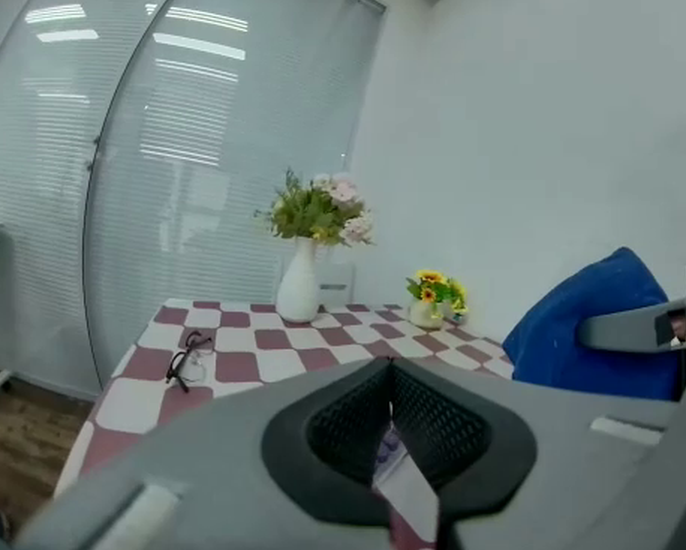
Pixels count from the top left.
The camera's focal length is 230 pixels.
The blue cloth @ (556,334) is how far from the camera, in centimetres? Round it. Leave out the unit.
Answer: 12
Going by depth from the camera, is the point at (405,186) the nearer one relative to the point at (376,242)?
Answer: Yes.
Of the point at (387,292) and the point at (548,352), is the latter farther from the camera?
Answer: No.
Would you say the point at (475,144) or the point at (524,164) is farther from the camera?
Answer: point at (475,144)
